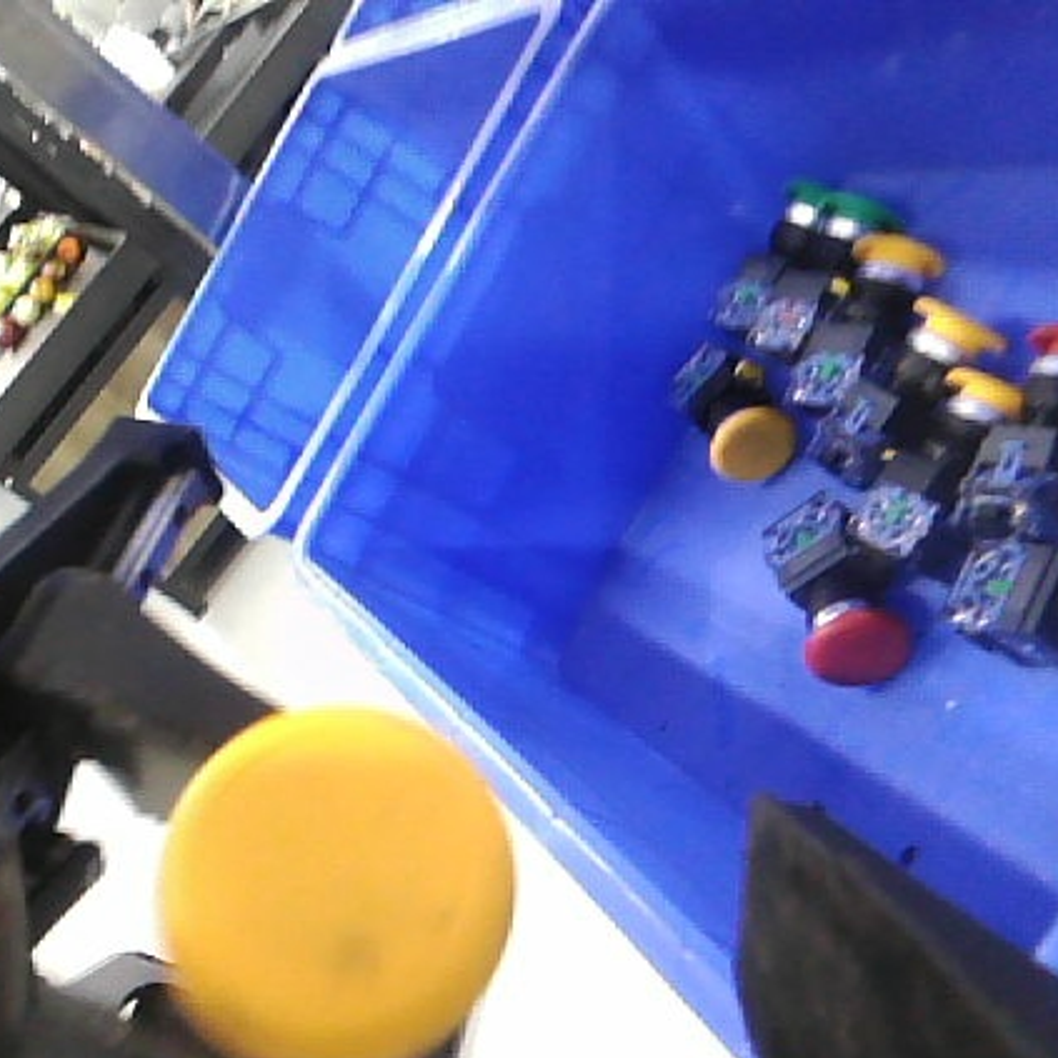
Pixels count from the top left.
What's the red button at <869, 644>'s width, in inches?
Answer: 1.5 in.
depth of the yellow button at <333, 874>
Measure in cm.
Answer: 12.8 cm.
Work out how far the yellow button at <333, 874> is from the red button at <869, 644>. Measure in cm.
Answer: 38.9 cm.
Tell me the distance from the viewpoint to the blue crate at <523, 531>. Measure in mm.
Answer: 622 mm.
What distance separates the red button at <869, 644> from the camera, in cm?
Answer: 46.4 cm.
